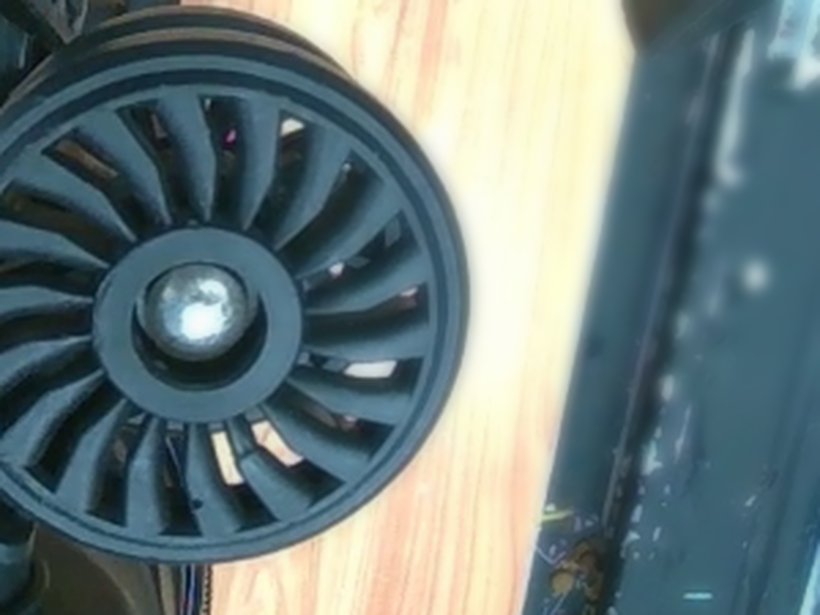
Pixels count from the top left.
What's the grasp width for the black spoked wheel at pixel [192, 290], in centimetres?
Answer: Side to side, the width of the black spoked wheel at pixel [192, 290] is about 5.1 centimetres.
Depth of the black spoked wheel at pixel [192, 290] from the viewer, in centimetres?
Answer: The distance from the camera to the black spoked wheel at pixel [192, 290] is 11.1 centimetres.
